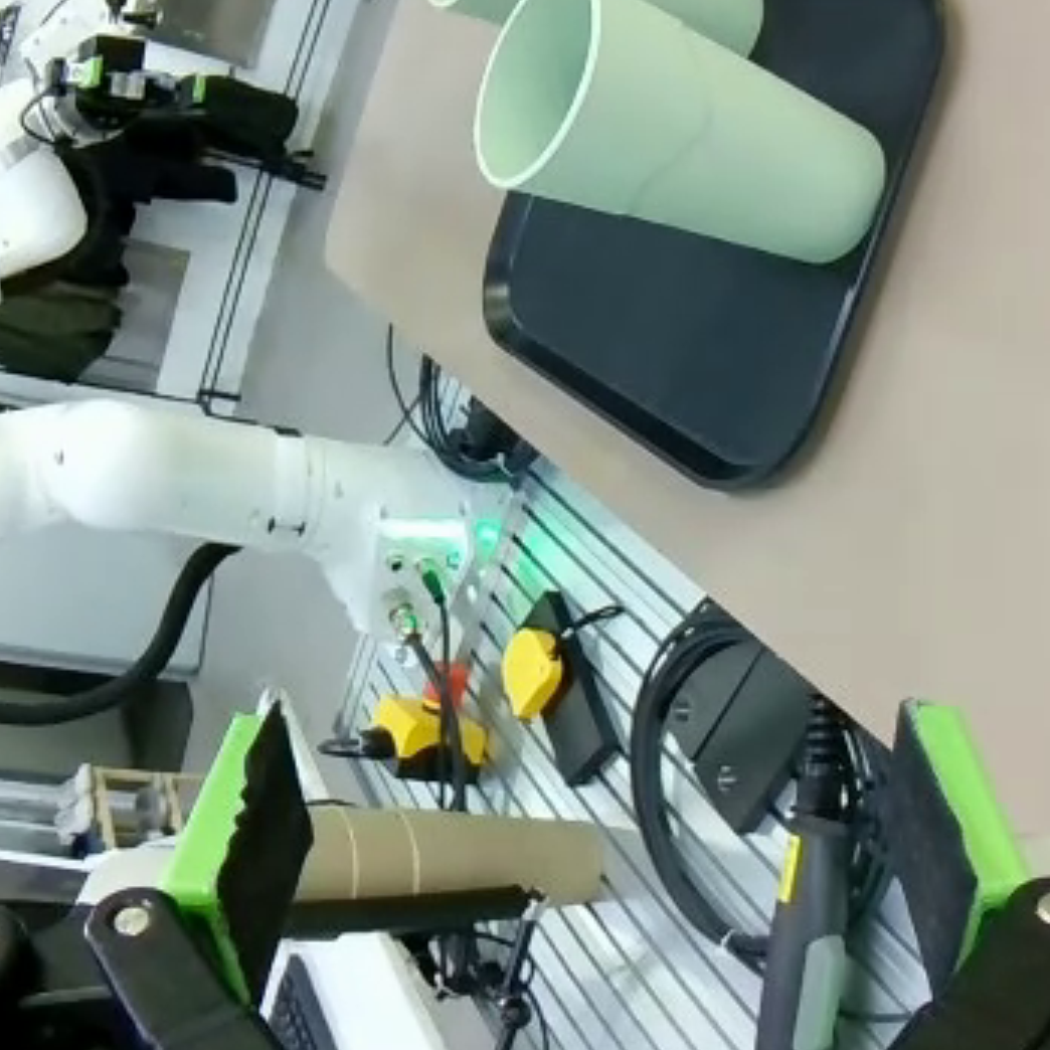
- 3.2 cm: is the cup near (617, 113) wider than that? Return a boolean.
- true
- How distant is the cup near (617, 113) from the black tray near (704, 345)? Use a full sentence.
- Measured in 3D, the distance from the black tray near (704, 345) to the cup near (617, 113) is 18.6 cm.
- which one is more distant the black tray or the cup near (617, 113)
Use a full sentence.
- Ranking the black tray and the cup near (617, 113) by depth, the farther comes out as the black tray.
